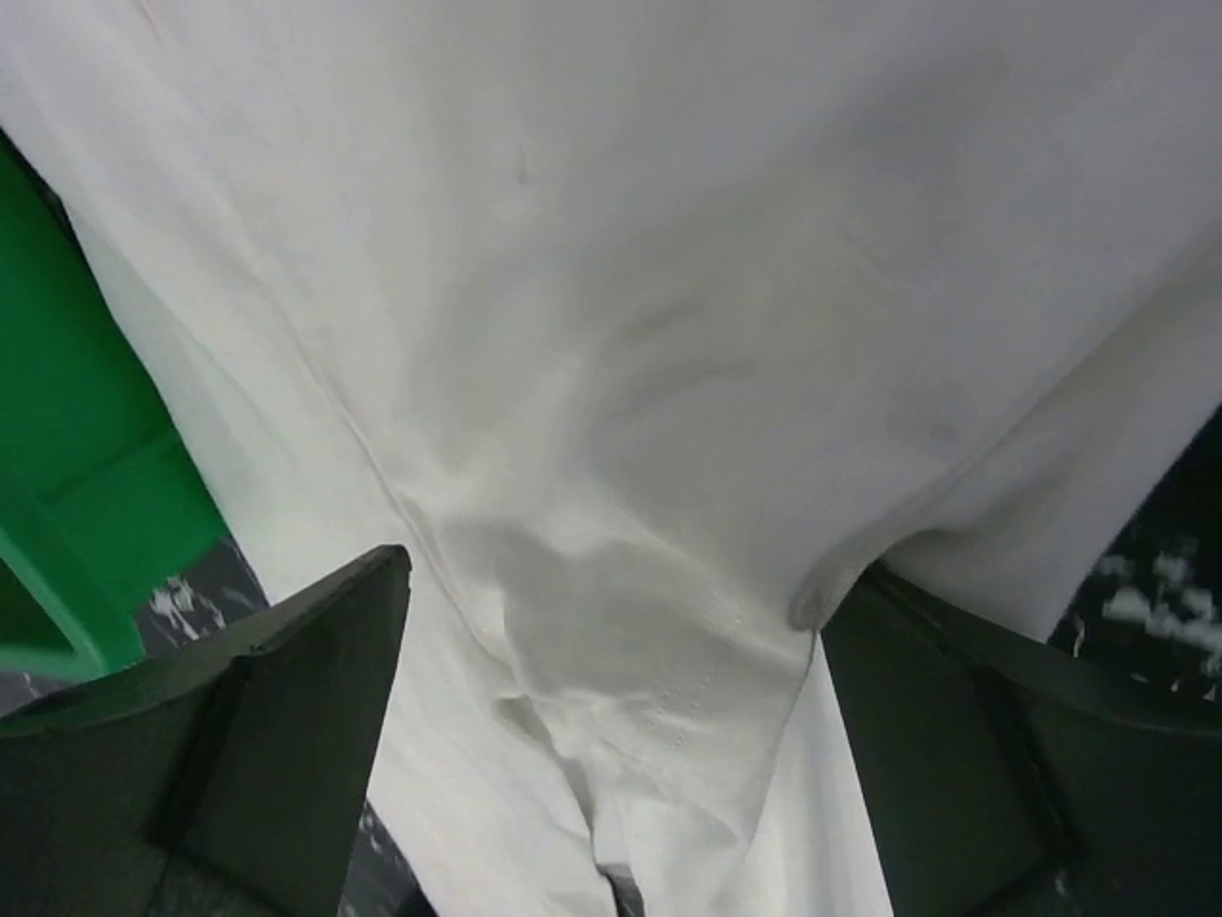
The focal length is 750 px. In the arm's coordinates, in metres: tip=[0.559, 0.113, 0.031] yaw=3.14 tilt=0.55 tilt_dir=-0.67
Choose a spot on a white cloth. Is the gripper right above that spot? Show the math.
White cloth: at (659, 314)
Spot straight below the gripper: (610, 563)
Offset right in the image ~ 0.008 m
Offset up in the image ~ 0.051 m
Image right, in the arm's axes = (cos(yaw), sin(yaw)) = (cos(3.14), sin(3.14)) = (-1.000, 0.002)
Image up, in the arm's axes = (-sin(yaw), cos(yaw)) = (-0.002, -1.000)
Move = offset right * image right + offset up * image up = 0.008 * (-1.000, 0.002) + 0.051 * (-0.002, -1.000) = (-0.008, -0.051) m
Goal = tip + move = (0.559, 0.113) + (-0.008, -0.051) = (0.551, 0.062) m
Length of the move = sqrt((-0.008)**2 + (-0.051)**2) = 0.052 m
Lined up (within 0.02 m)? 0.052 >= 0.02, so no
